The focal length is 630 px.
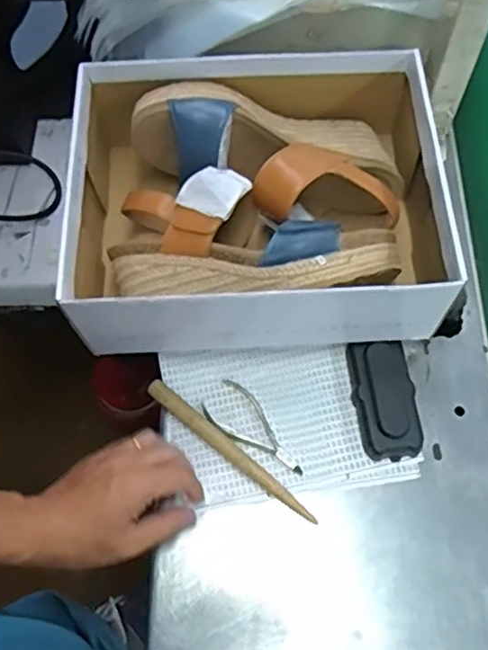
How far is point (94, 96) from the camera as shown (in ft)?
1.886

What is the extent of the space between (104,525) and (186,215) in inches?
9.59

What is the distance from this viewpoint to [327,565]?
510 millimetres

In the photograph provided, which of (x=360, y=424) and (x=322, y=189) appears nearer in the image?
(x=360, y=424)

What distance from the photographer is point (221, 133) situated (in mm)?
537

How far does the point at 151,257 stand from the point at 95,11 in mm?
263

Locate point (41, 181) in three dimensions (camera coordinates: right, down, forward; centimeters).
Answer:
(-22.4, -16.0, 69.6)

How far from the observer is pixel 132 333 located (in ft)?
1.688

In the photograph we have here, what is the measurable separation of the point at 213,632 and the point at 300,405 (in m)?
0.193

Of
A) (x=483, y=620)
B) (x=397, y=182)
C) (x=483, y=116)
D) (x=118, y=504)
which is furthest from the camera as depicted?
(x=483, y=116)

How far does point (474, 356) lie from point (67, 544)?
375 mm

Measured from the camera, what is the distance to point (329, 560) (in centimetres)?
51.0

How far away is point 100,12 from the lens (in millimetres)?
599

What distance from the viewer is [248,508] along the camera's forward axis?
0.521m

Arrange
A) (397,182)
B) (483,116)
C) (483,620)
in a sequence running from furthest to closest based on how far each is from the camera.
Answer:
(483,116) → (397,182) → (483,620)

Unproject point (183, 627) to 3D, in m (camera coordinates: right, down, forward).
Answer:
(-0.047, 0.232, 0.490)

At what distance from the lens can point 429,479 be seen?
1.724 feet

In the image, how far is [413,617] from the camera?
49.0 centimetres

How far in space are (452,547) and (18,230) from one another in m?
0.518

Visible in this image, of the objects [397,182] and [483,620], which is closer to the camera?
[483,620]

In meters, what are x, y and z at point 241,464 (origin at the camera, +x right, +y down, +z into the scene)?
(-0.002, 0.115, 0.524)

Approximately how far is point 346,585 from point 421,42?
1.809 ft

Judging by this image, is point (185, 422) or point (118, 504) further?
point (185, 422)
